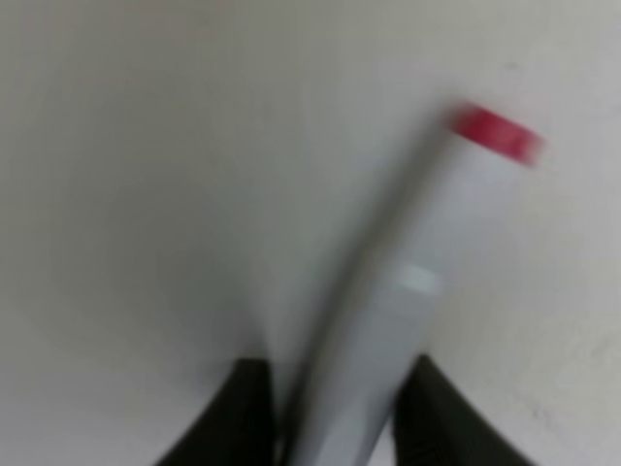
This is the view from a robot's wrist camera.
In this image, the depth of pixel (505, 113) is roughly one hundred nine millimetres.
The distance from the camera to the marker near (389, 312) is one hundred fourteen millimetres.
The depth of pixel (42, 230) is one hundred sixteen millimetres.
